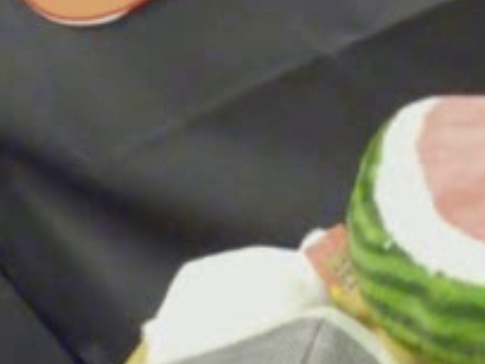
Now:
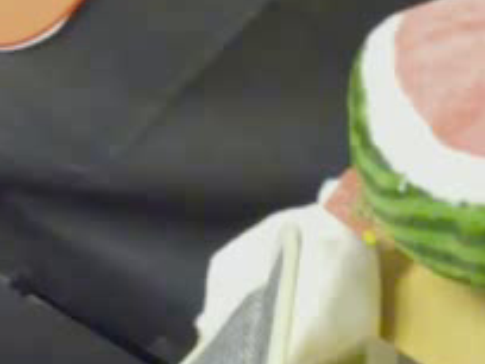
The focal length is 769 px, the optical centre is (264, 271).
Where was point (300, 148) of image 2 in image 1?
[296, 197]
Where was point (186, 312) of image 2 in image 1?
[132, 319]
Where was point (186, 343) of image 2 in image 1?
[121, 350]
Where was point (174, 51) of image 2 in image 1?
[214, 73]
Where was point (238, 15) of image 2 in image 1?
[287, 58]
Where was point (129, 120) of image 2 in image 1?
[146, 125]
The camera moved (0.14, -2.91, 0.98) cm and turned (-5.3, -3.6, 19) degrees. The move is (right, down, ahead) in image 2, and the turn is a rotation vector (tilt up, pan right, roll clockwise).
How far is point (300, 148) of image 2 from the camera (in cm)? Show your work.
Match in image 1: (296, 197)
Lens distortion: too large to triangulate
Depth ≈ 83.7 cm
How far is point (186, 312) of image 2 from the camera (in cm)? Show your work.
Match in image 1: (132, 319)
Lens distortion: too large to triangulate
Depth ≈ 105.0 cm
